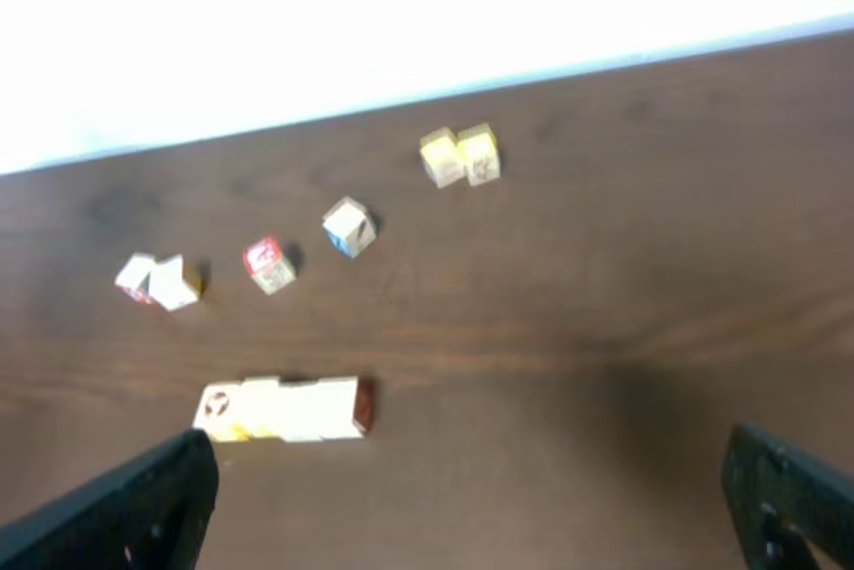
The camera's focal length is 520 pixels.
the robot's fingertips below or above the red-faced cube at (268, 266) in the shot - below
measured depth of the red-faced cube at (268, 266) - 43.5 cm
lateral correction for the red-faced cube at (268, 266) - left: 16.4 cm
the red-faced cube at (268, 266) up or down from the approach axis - down
